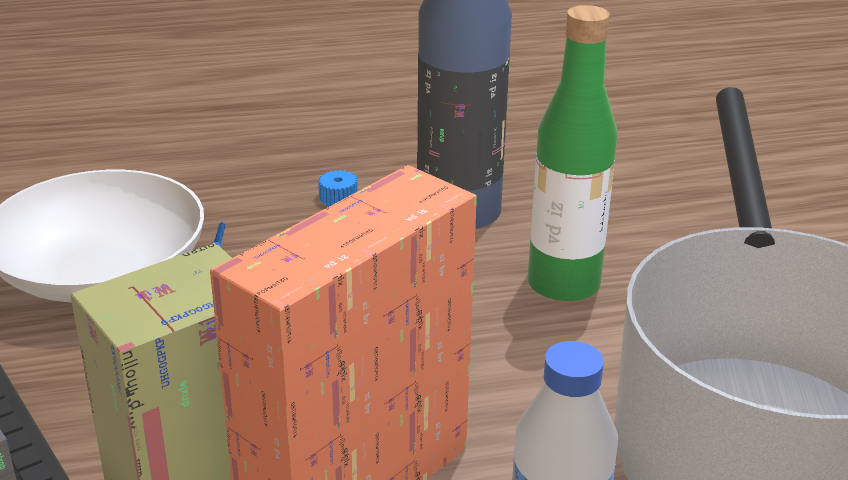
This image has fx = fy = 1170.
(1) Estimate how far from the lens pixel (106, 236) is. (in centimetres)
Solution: 100.2 cm
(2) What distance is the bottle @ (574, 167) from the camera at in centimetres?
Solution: 87.2 cm
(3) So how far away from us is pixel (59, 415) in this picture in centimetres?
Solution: 81.5 cm
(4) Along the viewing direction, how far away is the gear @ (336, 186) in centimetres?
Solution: 104.9 cm
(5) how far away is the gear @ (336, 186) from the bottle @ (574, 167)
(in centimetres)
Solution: 26.0 cm
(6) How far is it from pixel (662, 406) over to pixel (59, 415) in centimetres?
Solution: 41.2 cm
